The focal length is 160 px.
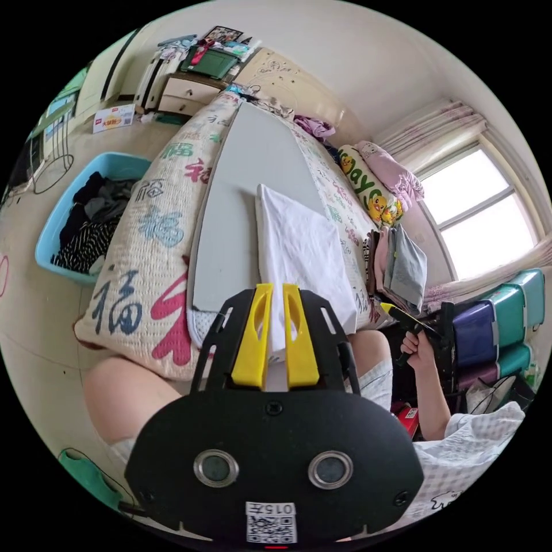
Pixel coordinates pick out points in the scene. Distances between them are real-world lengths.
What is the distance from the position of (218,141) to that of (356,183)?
4.491ft

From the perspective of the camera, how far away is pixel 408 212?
135.8 centimetres

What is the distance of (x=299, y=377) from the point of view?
61 millimetres

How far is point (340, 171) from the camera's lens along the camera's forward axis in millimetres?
1339

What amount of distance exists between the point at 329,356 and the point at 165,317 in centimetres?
22.8

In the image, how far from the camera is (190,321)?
0.701 ft

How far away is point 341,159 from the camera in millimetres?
1397

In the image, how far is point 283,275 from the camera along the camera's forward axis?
0.35m

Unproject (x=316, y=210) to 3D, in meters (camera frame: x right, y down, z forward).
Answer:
(0.155, -0.284, 0.595)

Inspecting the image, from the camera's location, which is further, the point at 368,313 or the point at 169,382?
the point at 368,313

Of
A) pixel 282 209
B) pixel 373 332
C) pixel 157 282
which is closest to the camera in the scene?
pixel 157 282

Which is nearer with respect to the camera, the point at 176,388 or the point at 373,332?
the point at 176,388

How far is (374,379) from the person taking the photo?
1.301 feet

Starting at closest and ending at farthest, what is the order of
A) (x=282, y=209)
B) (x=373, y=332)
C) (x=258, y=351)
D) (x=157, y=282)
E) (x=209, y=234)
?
(x=258, y=351) → (x=157, y=282) → (x=209, y=234) → (x=282, y=209) → (x=373, y=332)

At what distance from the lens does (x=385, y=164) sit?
1.02m

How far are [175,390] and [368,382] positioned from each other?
504 millimetres

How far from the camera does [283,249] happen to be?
0.37 meters

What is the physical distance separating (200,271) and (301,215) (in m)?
0.34

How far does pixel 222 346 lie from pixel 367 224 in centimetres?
135.4

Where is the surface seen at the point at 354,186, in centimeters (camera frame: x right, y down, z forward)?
(74.8, -92.4, 131.0)

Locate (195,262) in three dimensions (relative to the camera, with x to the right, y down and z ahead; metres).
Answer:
(-0.139, -0.033, 0.253)

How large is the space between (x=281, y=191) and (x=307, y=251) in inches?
9.43

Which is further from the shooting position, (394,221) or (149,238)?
(394,221)
